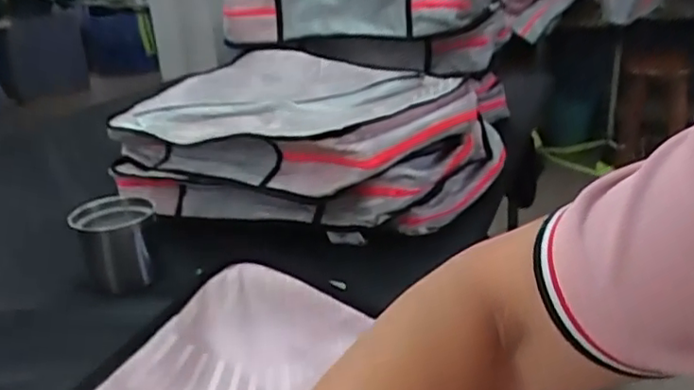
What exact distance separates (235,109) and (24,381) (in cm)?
54.6

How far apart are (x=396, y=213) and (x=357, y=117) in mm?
240

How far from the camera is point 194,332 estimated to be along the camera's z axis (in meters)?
0.537

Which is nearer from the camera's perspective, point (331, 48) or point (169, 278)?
point (169, 278)

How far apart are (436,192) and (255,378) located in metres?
0.417

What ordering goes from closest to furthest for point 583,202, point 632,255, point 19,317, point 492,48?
point 632,255, point 583,202, point 19,317, point 492,48

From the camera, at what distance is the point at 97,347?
0.700m

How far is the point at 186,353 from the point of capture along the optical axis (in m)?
0.523

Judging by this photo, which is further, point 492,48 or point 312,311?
point 492,48

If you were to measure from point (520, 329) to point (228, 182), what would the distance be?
643mm

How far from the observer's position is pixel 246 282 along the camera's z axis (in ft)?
1.938

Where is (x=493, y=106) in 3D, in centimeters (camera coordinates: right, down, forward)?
(32.5, -19.7, 141.5)

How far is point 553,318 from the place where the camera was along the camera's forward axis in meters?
0.288

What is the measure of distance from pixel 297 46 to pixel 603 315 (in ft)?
3.507

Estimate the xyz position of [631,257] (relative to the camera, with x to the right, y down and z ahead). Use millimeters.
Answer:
(120, 27, 269)

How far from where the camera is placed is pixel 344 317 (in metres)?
0.579

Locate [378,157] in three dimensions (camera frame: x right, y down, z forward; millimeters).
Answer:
(38, -45, 772)

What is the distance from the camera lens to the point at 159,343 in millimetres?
518

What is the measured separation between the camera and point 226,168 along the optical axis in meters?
0.893

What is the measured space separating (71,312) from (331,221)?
33.0cm

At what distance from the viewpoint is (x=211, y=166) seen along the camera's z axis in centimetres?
91.0

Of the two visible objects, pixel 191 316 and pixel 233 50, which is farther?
pixel 233 50

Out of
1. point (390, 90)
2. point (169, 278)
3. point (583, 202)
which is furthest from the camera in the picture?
point (390, 90)
